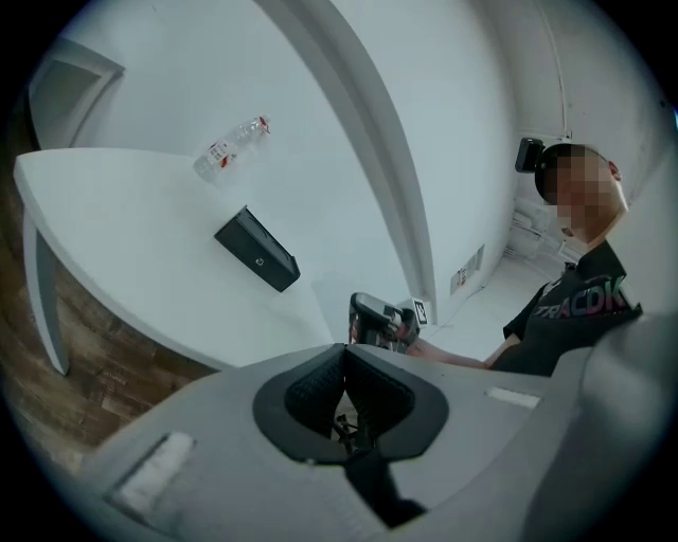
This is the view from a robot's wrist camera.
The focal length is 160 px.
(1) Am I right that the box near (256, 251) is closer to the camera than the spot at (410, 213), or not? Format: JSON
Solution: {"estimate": true}
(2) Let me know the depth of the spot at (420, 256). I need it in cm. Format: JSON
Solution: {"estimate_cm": 108.9}
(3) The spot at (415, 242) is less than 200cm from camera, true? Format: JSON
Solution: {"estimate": true}
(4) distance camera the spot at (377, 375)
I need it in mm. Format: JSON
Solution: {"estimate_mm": 73}
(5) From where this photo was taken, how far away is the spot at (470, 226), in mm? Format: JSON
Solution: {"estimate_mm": 1014}
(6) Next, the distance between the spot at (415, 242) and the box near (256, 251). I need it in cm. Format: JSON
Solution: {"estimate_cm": 97.6}
